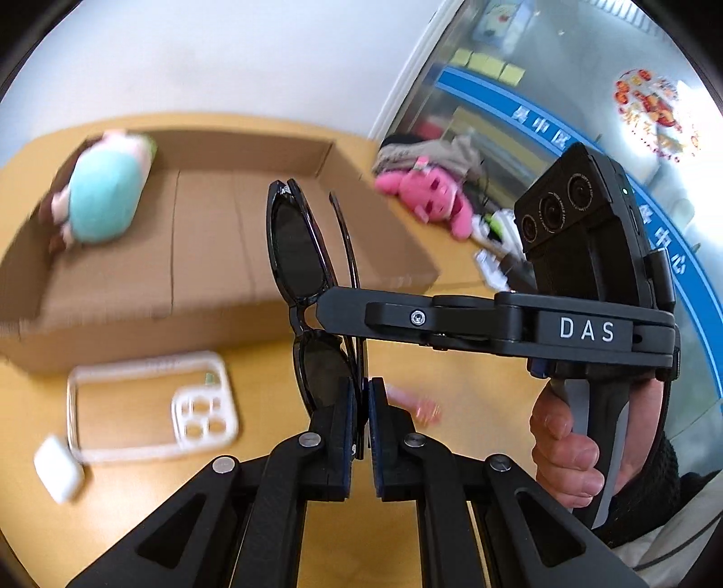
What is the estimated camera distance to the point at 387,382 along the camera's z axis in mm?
281

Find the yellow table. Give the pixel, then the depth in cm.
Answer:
[475, 407], 30.7 cm

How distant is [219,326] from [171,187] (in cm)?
28.2

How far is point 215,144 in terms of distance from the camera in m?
0.332

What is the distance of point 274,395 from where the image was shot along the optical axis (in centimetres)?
22.1

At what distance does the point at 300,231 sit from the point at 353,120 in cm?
102.7

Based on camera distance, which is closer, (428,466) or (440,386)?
(428,466)

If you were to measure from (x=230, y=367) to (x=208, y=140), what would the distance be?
1.126 ft

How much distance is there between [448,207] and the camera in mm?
535

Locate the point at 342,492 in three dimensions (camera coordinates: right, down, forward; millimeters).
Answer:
(-4, 49, 63)

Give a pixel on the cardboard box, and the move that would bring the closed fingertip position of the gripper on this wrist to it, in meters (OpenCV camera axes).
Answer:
(204,253), offset (-0.172, -0.098, 0.144)

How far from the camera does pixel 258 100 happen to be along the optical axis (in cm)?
65.1

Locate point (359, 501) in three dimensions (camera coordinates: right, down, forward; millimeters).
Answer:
(1, 156, 188)

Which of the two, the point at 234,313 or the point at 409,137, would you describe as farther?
the point at 409,137

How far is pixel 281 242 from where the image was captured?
0.120 m

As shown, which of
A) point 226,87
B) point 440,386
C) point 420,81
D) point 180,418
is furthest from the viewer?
point 420,81

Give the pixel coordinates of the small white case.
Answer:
(57, 468)

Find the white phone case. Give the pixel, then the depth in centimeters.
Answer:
[154,407], 16.5 centimeters

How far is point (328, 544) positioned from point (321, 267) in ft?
0.657

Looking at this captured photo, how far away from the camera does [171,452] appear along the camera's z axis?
15.2 cm

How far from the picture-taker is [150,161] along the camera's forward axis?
259mm
